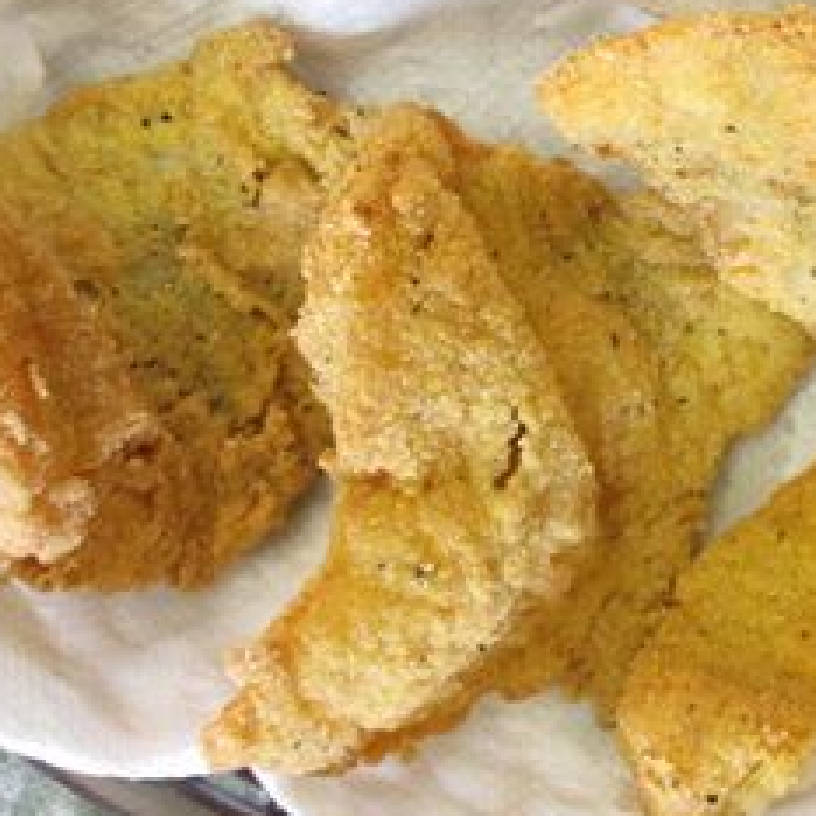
Checking: how far is pixel x=719, y=733 from my camera right now? Tell me briefly.
=> Looking through the camera, pixel x=719, y=733 is about 54.2 cm away.
Estimate how far from the lens the fried fish fillet at x=400, y=400 is. Tell me briefly.
=> The depth of the fried fish fillet at x=400, y=400 is 53.3 cm.
Let me know the depth of pixel x=204, y=190. Tell me briefly.
=> Pixel x=204, y=190 sits 59.3 cm from the camera.
Depth reading at pixel x=71, y=705? Tell me briefly.
=> Looking through the camera, pixel x=71, y=705 is about 55.8 cm away.
